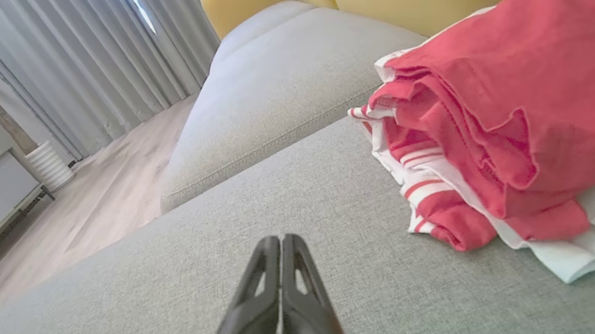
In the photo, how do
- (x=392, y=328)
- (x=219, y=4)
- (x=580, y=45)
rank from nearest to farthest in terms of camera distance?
(x=392, y=328) < (x=580, y=45) < (x=219, y=4)

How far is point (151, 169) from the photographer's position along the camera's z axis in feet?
7.097

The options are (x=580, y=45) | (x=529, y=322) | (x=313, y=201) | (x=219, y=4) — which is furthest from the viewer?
(x=219, y=4)

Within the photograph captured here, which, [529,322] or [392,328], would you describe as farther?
[392,328]

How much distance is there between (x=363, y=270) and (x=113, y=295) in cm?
23.1

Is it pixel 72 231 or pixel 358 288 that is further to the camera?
pixel 72 231

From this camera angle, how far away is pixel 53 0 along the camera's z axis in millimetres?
3275

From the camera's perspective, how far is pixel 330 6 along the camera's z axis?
1.602 metres

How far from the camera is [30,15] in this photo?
3.295 metres

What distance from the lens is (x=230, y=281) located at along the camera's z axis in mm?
250

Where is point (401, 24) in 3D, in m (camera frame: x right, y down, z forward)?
(0.219, -0.300, 0.856)

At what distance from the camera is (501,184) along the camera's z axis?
17.5 cm

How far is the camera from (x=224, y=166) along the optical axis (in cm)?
61.4

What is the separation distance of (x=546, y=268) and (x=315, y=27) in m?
0.999

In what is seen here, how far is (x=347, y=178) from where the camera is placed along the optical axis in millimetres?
298

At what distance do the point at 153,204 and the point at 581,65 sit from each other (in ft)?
5.504

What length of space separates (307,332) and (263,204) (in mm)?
257

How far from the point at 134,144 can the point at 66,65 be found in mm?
1166

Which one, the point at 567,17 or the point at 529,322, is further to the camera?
the point at 567,17

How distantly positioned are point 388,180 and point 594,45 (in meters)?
0.131

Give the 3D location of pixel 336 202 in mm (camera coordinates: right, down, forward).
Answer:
(28, 27, 276)

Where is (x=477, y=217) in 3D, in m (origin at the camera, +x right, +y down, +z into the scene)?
(0.090, 0.026, 0.191)

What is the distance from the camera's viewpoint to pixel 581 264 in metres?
0.155
